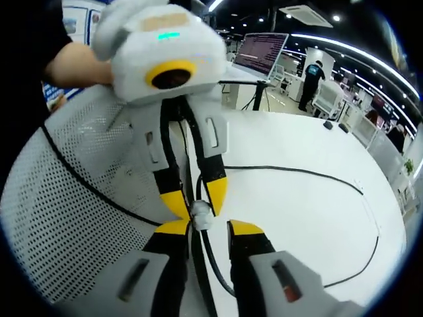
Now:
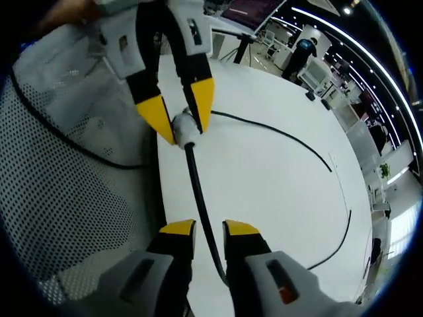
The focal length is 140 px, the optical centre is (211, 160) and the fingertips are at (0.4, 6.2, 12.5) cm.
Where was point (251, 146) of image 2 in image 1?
[276, 192]
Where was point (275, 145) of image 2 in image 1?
[299, 186]
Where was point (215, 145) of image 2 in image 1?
[241, 197]
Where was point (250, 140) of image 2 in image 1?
[275, 186]
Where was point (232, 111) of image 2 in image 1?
[254, 162]
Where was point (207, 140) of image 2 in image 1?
[233, 194]
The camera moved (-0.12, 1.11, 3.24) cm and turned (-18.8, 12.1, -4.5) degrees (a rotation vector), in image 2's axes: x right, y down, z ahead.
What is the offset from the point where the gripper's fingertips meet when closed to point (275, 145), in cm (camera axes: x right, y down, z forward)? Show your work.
Match in image 1: (299, 186)
Lens distortion: too large to triangulate
Depth ≈ 30.7 cm
Right of the camera ≈ 15.2 cm
Down from the camera ≈ -3.5 cm
Offset = (right, down, depth) − fingertips = (15.2, -3.5, 30.7) − (0.4, 6.2, 12.5) = (14.8, -9.7, 18.2) cm
Is that point where the fingertips would close? no
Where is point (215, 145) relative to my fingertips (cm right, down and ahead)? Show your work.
Match in image 1: (241, 197)
Lens distortion: small
Corrected for the turn = (241, 197) rotated by (18.8, -12.1, 4.5) degrees = (209, 151)
Shift in x = 209 − 215 = -6 px, too small to triangulate
Depth ≈ 25.8 cm
Right of the camera = (x − centre x) × depth / focal length = (215 − 211) × 25.8 / 140 = 0.7 cm
Down from the camera = (y − centre y) × depth / focal length = (145 − 160) × 25.8 / 140 = -2.8 cm
Offset = (right, down, depth) − fingertips = (0.7, -2.8, 25.8) − (0.4, 6.2, 12.5) = (0.3, -9.0, 13.3) cm
Is that point where the fingertips would close? no
